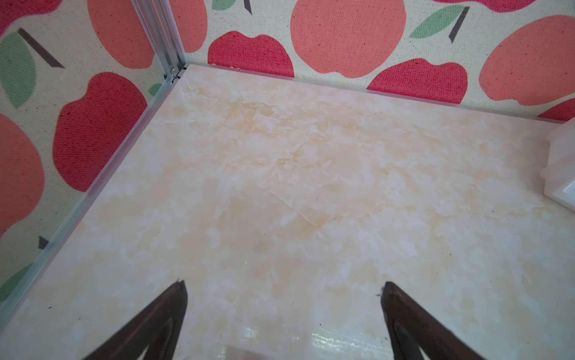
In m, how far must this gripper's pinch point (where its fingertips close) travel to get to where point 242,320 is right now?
0.133

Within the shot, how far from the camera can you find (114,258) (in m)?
0.215

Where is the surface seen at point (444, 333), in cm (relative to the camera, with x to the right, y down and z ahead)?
(5.1, 4.6, 6.3)

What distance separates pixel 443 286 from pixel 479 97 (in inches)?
14.74

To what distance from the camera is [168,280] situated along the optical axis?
0.681 ft

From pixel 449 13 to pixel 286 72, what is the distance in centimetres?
27.4

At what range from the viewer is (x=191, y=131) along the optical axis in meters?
0.310

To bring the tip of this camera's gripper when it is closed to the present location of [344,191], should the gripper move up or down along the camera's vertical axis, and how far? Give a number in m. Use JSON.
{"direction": "up", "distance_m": 0.032}

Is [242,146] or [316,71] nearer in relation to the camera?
[242,146]

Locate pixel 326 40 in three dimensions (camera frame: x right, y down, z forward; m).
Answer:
(0.078, -0.228, 0.361)

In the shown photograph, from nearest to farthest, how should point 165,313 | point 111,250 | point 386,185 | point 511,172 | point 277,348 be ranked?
point 165,313 < point 277,348 < point 111,250 < point 386,185 < point 511,172

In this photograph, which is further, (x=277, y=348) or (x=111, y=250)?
(x=111, y=250)

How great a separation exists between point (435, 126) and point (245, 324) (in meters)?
0.391

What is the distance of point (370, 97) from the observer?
0.372m

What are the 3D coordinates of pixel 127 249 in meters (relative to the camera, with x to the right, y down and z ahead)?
(-0.171, 0.075, 0.220)

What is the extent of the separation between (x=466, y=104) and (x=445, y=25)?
0.551ft

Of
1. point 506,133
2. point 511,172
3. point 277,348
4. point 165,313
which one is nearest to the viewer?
point 165,313

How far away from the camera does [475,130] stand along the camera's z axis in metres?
0.341

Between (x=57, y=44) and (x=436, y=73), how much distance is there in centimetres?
57.2

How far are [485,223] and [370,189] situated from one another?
145 millimetres

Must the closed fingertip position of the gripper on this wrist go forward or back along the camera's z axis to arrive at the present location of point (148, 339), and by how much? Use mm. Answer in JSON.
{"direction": "back", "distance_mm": 25}

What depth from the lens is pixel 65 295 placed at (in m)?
0.196

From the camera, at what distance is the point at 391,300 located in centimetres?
8.7

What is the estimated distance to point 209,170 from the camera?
277mm

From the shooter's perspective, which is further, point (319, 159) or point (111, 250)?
point (319, 159)

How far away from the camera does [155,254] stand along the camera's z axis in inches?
8.63

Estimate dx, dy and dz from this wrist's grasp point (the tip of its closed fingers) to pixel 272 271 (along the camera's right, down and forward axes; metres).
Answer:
(-0.011, 0.045, 0.123)
